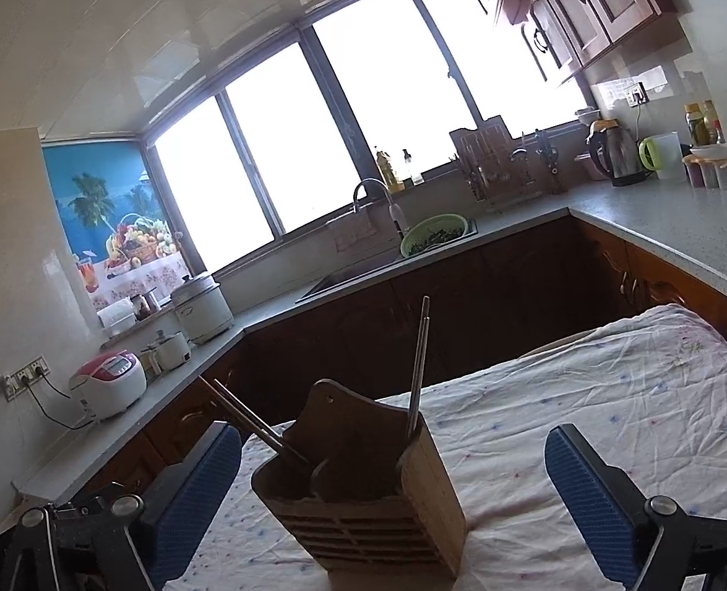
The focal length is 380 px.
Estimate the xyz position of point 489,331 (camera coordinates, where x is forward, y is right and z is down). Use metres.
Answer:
(1.376, 0.474, 0.133)

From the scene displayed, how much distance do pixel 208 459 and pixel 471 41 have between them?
2230 millimetres

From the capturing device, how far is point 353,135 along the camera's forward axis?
1999 millimetres

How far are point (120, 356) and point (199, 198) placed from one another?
1453 millimetres

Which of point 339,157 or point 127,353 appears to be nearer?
point 127,353

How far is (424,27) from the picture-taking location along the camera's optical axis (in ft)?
5.634

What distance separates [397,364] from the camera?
1.514 meters

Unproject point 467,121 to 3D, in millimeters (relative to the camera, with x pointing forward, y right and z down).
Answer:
(1825, 535, -932)

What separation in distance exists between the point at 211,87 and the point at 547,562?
2662 mm

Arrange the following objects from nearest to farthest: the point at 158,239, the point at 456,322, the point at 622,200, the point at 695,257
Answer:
the point at 695,257 → the point at 622,200 → the point at 456,322 → the point at 158,239

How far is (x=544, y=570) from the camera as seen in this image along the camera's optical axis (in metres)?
0.216

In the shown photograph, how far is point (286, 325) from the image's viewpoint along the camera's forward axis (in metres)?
1.578

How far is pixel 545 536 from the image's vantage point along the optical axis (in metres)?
0.247

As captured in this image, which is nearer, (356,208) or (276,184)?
(356,208)

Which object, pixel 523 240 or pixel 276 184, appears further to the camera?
pixel 276 184

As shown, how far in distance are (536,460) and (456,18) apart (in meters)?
2.184

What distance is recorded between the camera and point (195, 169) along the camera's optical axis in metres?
2.296

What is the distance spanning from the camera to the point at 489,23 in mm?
1478

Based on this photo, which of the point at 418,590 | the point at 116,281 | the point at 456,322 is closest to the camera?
the point at 418,590

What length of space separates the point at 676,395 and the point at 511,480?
20.8 centimetres

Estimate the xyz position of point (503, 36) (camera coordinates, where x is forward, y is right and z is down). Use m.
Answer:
(1.582, 0.709, -1.390)

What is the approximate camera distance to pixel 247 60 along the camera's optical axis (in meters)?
1.957

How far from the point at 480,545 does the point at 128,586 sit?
0.321 m
